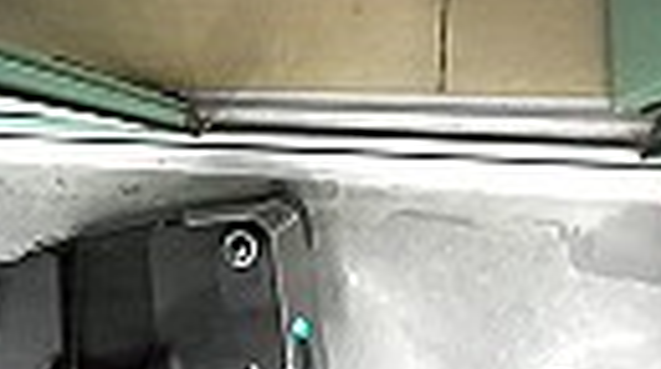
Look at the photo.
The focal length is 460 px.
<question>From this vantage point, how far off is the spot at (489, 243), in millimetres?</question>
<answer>943</answer>
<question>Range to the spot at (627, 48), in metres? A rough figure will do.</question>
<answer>0.75</answer>
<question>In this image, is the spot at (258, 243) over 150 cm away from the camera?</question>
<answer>No.</answer>
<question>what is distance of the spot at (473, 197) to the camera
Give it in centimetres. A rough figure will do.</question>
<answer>95</answer>
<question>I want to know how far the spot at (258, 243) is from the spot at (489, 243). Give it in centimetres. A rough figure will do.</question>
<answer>49</answer>
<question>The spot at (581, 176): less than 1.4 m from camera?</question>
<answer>Yes.</answer>
